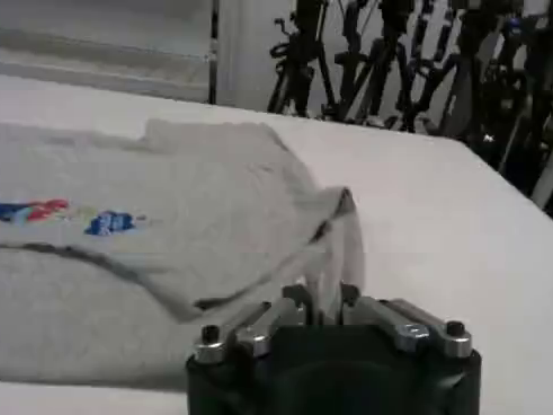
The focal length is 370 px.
<question>Give an estimate of the distance between point 98,266 and point 299,141. I need it in cm. No need to be exact. Format: JSON</question>
<answer>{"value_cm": 36}</answer>
<question>Give an estimate of the distance between point 154,168 and point 537,224. I need it in cm. No need to be exact. Format: JSON</question>
<answer>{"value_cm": 44}</answer>
<question>Give an estimate of the distance between point 545,168 and point 92,262. I need it in cm. No need to be exact. Format: JSON</question>
<answer>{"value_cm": 147}</answer>
<question>Depth reading at point 213,61, in cm? No need to be exact. Format: JSON</question>
<answer>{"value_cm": 89}</answer>
<question>Which has more distance from the camera: point 92,262 or point 545,168? Format: JSON</question>
<answer>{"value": "point 545,168"}</answer>
